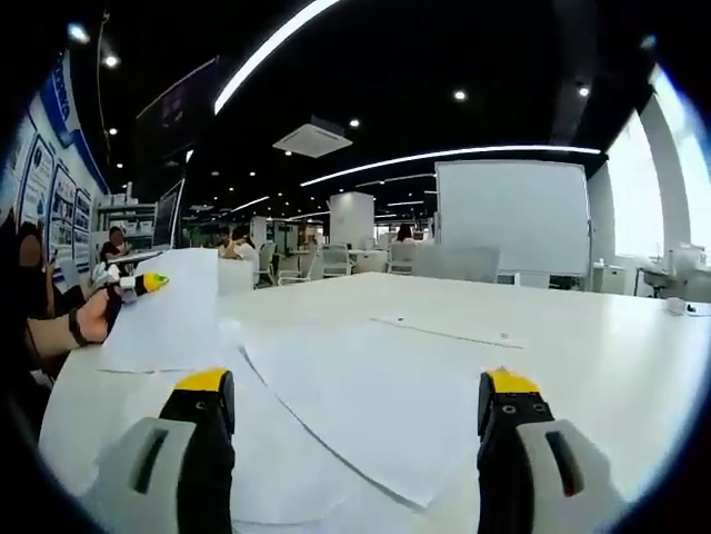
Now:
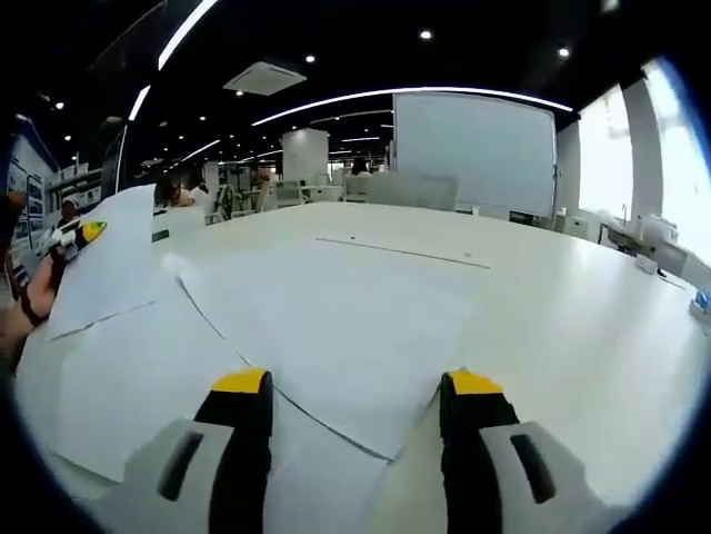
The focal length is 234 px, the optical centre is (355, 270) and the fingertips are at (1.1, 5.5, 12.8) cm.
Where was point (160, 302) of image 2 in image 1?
[225, 367]
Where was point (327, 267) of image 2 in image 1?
[381, 351]
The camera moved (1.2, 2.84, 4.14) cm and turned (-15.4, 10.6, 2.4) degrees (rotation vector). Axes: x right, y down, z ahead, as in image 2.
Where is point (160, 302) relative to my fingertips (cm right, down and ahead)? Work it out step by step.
Same point in image 1: (225, 367)
Lens distortion: too large to triangulate
Estimated depth ≈ 18.6 cm
Right of the camera ≈ -21.2 cm
Down from the camera ≈ 3.4 cm
From the fingertips = (right, down, depth) - fingertips = (-21.2, 3.4, 18.6) - (1.1, 5.5, 12.8) = (-22.3, -2.1, 5.8) cm
Would the fingertips close on that exact spot? no
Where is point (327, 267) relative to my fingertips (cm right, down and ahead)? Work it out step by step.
Same point in image 1: (381, 351)
Lens distortion: too large to triangulate
Estimated depth ≈ 28.5 cm
Right of the camera = (x - centre x) × depth / focal length = (327 - 355) × 28.5 / 234 = -3.4 cm
Down from the camera = (y - centre y) × depth / focal length = (267 - 270) × 28.5 / 234 = -0.4 cm
From the fingertips = (right, down, depth) - fingertips = (-3.4, -0.4, 28.5) - (1.1, 5.5, 12.8) = (-4.5, -5.9, 15.7) cm
Would the fingertips close on that exact spot? no
